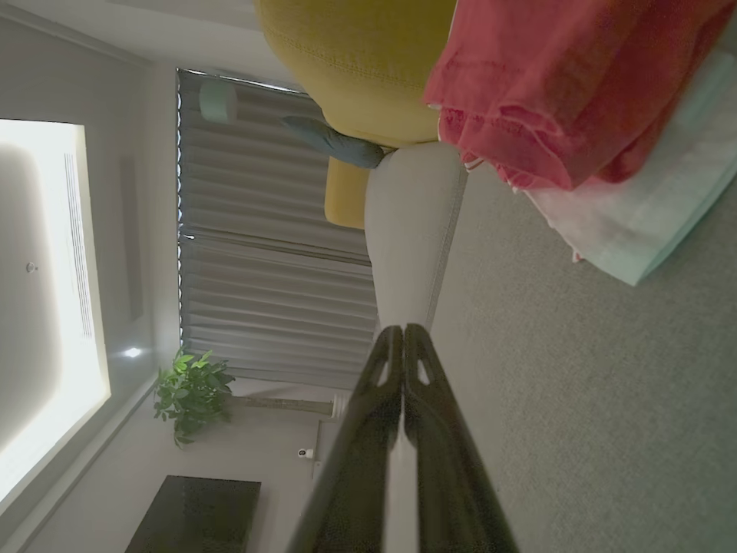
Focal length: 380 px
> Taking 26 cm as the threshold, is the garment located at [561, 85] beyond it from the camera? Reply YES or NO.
NO.
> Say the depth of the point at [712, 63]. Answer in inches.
About 4.8 in from the camera.
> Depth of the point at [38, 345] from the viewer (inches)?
That's 104.2 in.
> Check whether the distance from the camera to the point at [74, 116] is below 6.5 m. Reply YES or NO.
YES.
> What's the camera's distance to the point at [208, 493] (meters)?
2.788 m, roughly.
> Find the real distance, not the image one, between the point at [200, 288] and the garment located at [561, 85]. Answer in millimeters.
My estimate is 4378 mm.
